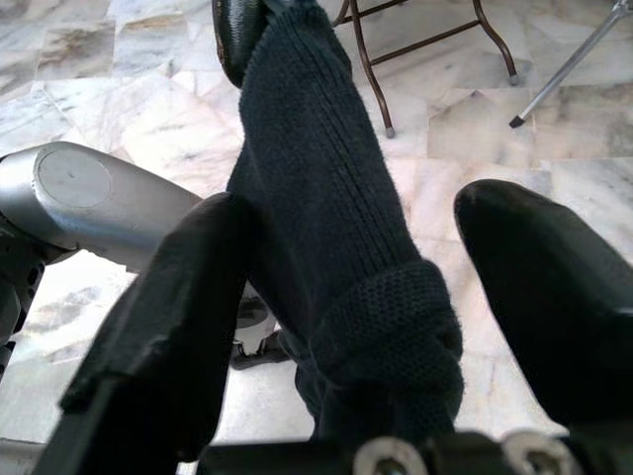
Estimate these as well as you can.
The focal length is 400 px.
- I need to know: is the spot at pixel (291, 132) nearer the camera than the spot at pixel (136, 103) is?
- Yes.
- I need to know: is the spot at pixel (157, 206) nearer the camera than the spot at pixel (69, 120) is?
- Yes.
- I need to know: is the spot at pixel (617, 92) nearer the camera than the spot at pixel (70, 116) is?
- Yes.
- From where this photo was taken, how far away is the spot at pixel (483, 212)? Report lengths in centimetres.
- 8.5 cm.
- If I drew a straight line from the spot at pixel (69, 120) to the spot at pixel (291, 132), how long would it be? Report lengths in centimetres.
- 146.9 cm.
